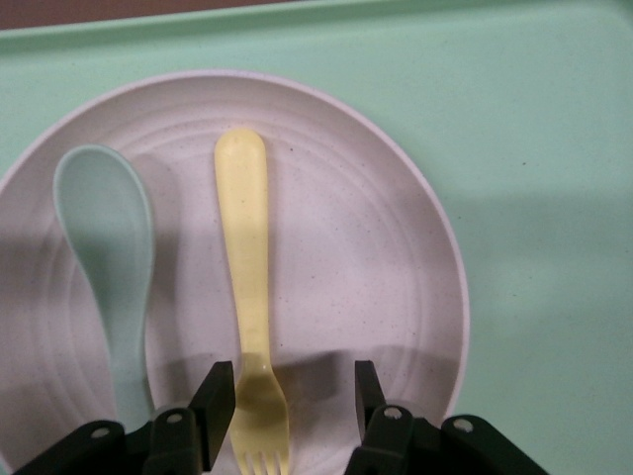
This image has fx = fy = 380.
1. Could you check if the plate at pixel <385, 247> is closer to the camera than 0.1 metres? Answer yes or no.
no
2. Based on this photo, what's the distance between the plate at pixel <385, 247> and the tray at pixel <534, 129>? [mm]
about 89 millimetres
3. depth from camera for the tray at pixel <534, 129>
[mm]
about 176 millimetres
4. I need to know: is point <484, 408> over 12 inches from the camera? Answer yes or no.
no
